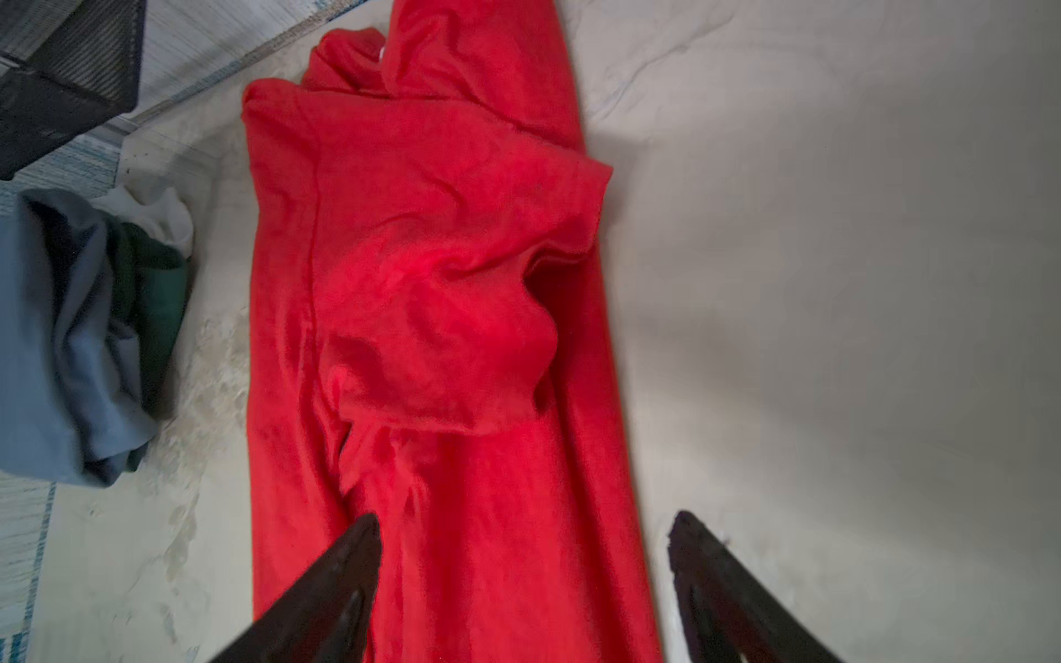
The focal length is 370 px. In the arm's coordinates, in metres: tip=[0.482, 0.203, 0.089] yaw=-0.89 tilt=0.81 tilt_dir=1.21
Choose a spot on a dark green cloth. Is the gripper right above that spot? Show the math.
Dark green cloth: pixel (149, 266)
Where the gripper would land: (594, 493)
Error right in the picture ≈ -0.374 m
Error up in the picture ≈ 0.146 m
Picture right, in the arm's axes = (cos(yaw), sin(yaw)) = (cos(-0.89), sin(-0.89)) = (0.629, -0.777)
Picture up, in the arm's axes = (-sin(yaw), cos(yaw)) = (0.777, 0.629)
Move = error right * picture right + error up * picture up = -0.374 * (0.629, -0.777) + 0.146 * (0.777, 0.629) = (-0.122, 0.382) m
New position = tip + move = (0.482, 0.203) + (-0.122, 0.382) = (0.360, 0.585) m
Distance to move = sqrt((-0.122)^2 + 0.382^2) = 0.401 m
Lined up (within 0.02 m)? 0.401 >= 0.02, so no
